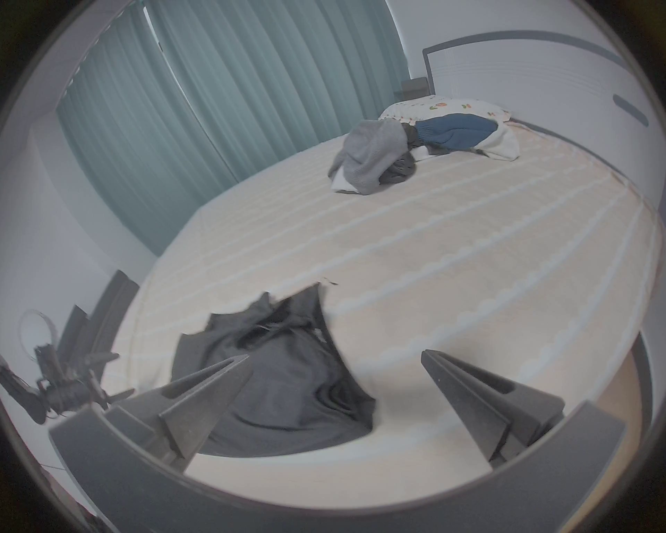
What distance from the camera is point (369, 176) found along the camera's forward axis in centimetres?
33.8

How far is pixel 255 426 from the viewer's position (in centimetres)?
13.9

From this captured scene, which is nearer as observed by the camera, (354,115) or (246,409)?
(246,409)

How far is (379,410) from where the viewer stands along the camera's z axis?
134 mm

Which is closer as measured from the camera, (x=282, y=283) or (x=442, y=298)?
(x=442, y=298)

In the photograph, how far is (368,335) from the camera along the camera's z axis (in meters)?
0.187

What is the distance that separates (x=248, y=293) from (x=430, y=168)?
1.575 ft

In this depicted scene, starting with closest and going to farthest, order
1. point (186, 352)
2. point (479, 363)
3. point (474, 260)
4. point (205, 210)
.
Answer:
point (479, 363)
point (474, 260)
point (186, 352)
point (205, 210)

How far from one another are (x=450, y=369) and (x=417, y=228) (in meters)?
0.235

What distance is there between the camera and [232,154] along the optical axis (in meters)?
1.203

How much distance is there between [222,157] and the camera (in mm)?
1199

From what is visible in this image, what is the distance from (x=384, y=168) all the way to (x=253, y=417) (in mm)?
443

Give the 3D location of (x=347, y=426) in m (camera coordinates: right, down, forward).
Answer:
(0.012, 0.138, 0.126)

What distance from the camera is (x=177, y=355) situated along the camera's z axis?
230mm

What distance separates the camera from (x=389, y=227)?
11.11 inches

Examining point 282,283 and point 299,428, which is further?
point 282,283

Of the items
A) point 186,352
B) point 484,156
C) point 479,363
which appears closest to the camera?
point 479,363

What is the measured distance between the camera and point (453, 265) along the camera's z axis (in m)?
0.199

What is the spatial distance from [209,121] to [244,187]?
0.778 metres

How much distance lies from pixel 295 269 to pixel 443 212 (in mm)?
264

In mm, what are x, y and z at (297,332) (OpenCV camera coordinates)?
(-42, 76, 202)

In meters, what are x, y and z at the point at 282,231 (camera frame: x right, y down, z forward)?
(-0.113, -0.080, 0.394)

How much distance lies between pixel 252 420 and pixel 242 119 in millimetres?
1665
